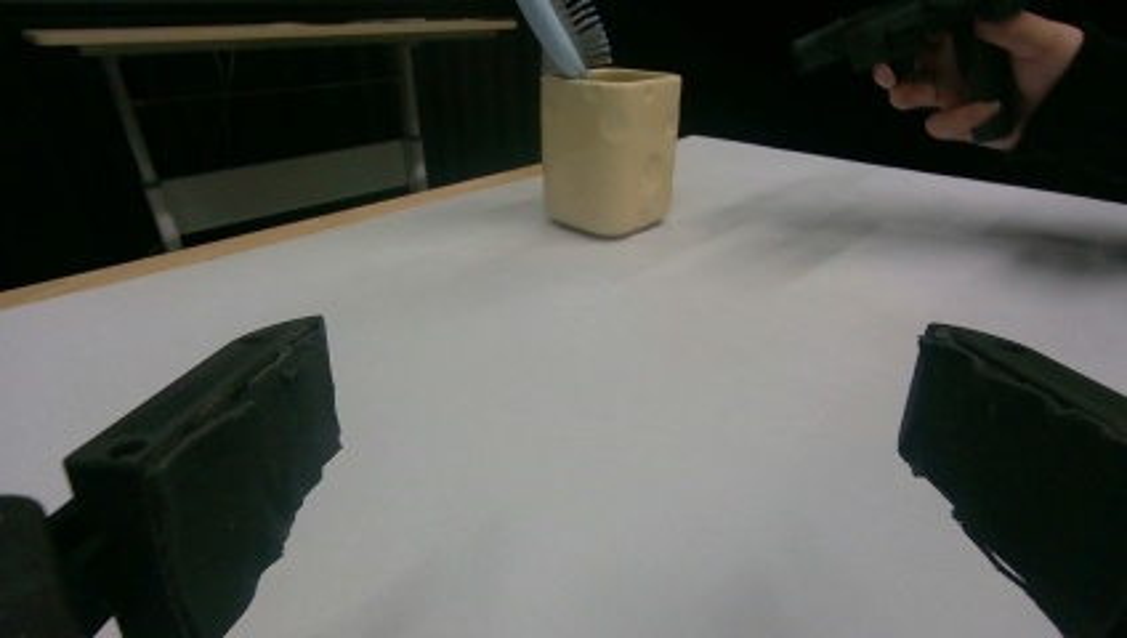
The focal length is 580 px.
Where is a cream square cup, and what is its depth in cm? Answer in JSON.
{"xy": [610, 150], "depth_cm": 40.0}
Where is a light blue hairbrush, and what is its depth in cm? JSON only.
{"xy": [564, 30], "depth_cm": 39.9}
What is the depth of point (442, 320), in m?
0.327
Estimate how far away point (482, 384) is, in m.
0.272
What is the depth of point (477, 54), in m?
2.126
